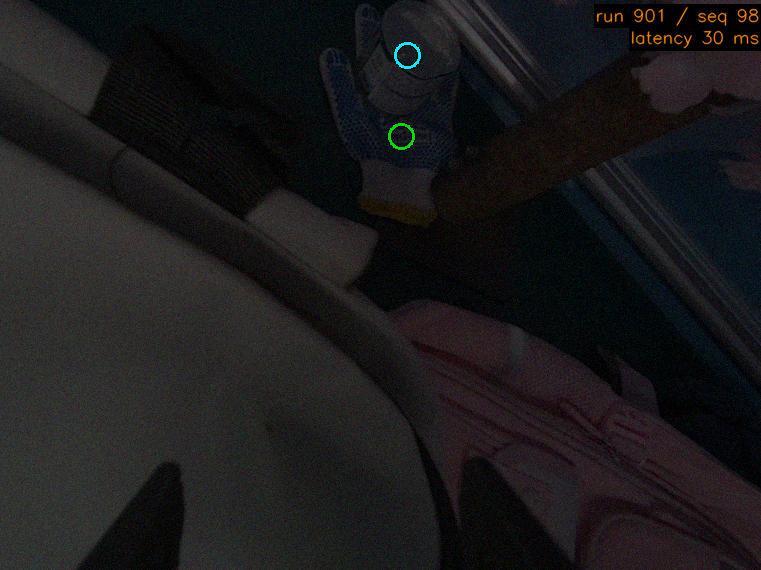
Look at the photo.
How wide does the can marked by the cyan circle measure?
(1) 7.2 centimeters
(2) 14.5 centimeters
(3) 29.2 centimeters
1
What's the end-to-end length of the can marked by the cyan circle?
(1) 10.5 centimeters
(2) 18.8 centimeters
1
